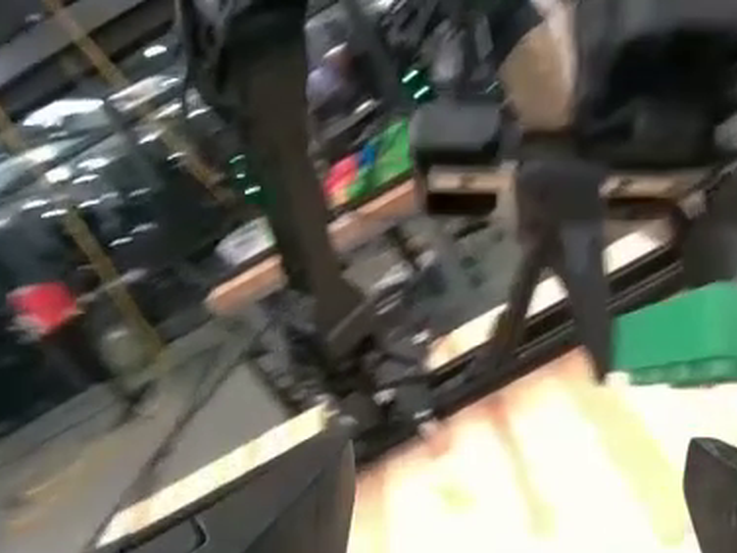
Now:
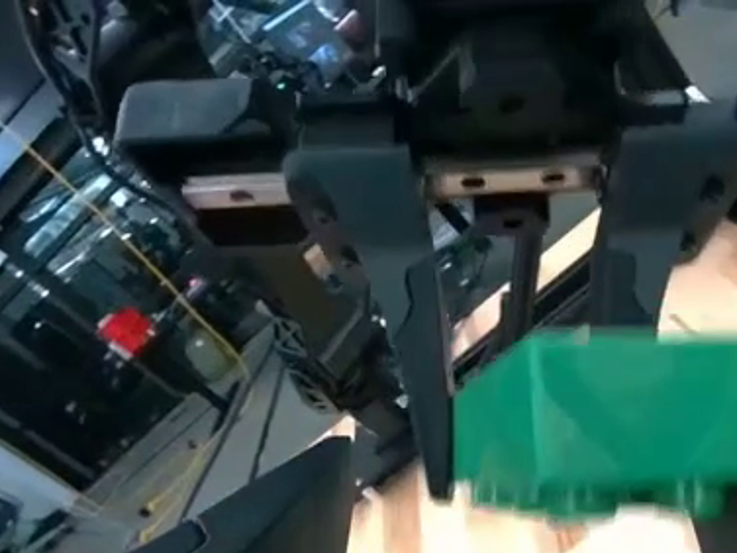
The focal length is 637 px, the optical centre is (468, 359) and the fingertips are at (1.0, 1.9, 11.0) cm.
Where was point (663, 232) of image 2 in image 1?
out of view
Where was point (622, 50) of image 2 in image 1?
[725, 117]
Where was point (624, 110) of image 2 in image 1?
[719, 153]
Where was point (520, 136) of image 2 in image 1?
[662, 161]
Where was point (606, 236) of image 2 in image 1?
[711, 228]
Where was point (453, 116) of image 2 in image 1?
[624, 145]
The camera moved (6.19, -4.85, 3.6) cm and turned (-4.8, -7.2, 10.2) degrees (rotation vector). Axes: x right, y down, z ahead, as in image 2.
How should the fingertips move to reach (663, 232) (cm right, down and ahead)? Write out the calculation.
In image 1: out of view, so can't triangulate
Depth ≈ 14.1 cm
Right of the camera = (x − centre x) × depth / focal length = (663 − 468) × 14.1 / 637 = 4.3 cm
Down from the camera = (y − centre y) × depth / focal length = (232 − 359) × 14.1 / 637 = -2.8 cm
From the fingertips = (right, down, depth) − fingertips = (4.3, -2.8, 14.1) − (1.0, 1.9, 11.0) = (3.3, -4.7, 3.1) cm
Would the fingertips close on that exact spot? no
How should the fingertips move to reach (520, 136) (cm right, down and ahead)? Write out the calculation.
In image 1: (662, 161)
Lens distortion: small
Corrected for the turn = (662, 161) rotated by (4.8, 7.2, -10.2) degrees = (714, 49)
Shift in x = 714 − 520 = 194 px
Pixels from centre = 714 − 468 = 246 px
Depth = (focal length × move right − pixels from centre × move ahead) / shift = (637 × 6.19 − 246 × 3.6) / 194 = (3943.03 − 885.6) / 194 = 3057.43 / 194 = 15.8 cm
Right of the camera = (x − centre x) × depth / focal length = (520 − 468) × 15.8 / 637 = 1.3 cm
Down from the camera = (y − centre y) × depth / focal length = (136 − 359) × 15.8 / 637 = -5.5 cm
From the fingertips = (right, down, depth) − fingertips = (1.3, -5.5, 15.8) − (1.0, 1.9, 11.0) = (0.3, -7.4, 4.8) cm
Would the fingertips close on that exact spot? no
